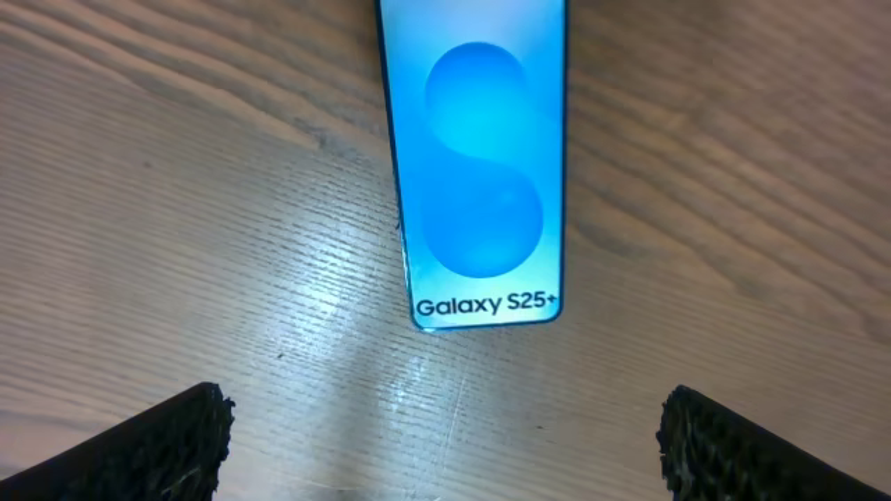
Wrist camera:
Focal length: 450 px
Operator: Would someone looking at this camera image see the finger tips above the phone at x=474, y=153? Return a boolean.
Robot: False
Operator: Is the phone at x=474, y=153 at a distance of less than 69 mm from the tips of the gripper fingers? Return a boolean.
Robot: False
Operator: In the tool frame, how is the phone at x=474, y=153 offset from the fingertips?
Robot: Right by 11 mm, up by 24 mm, forward by 122 mm
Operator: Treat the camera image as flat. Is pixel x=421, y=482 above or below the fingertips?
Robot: Below
